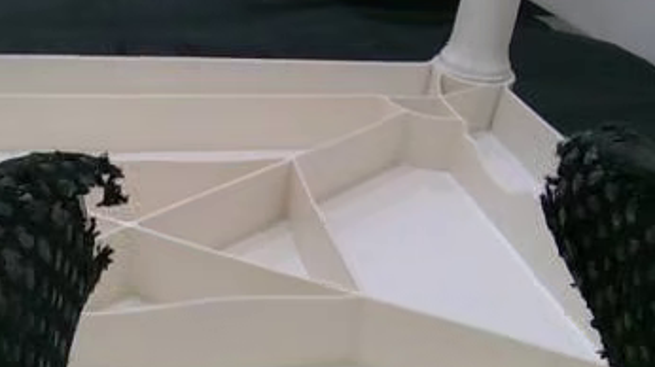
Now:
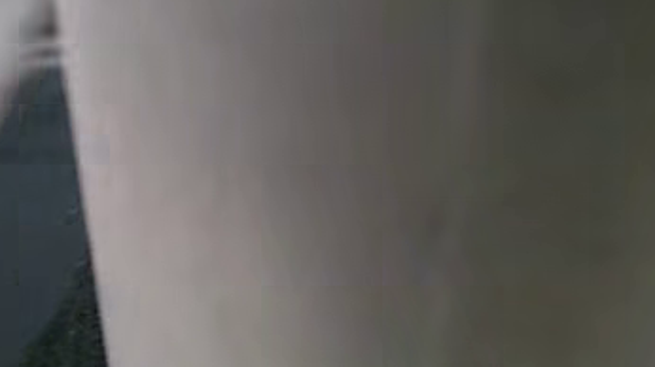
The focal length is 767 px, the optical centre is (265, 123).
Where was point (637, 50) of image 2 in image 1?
out of view
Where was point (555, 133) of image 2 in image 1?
out of view
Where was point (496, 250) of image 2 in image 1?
out of view
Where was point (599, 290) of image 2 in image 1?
out of view
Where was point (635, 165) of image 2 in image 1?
out of view
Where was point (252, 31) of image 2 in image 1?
out of view
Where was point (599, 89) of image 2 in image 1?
out of view
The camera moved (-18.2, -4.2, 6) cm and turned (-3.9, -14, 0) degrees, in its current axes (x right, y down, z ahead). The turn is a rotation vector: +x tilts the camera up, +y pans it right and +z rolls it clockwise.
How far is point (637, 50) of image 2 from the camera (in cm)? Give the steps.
In image 1: out of view, so can't triangulate
Depth by eye: about 4.6 cm
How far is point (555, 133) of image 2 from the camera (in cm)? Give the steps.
In image 1: out of view, so can't triangulate
Depth by eye: about 4.8 cm
